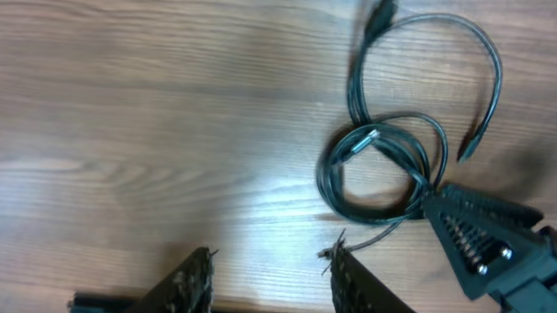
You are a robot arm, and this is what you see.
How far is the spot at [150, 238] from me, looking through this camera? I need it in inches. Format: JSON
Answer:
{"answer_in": 14}
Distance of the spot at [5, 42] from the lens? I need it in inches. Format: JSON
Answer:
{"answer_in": 11}
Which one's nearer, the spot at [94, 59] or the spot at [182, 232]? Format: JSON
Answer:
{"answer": "spot at [94, 59]"}
